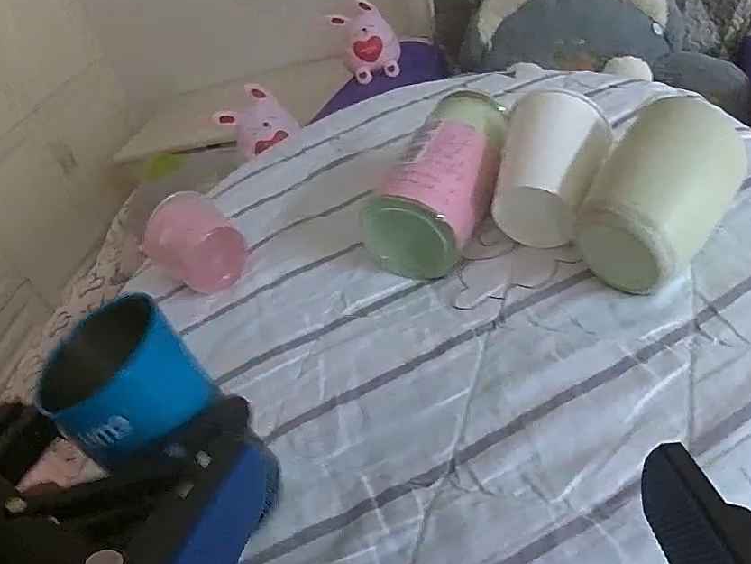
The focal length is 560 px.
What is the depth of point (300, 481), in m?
0.260
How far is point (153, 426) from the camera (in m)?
0.176
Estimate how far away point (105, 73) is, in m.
1.684
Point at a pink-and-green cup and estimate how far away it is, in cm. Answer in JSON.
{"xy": [435, 191], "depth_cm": 31.3}
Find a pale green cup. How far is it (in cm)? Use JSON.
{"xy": [660, 191], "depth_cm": 26.1}
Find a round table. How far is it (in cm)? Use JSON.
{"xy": [462, 408], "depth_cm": 26.9}
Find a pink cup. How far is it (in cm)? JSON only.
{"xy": [196, 241], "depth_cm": 36.2}
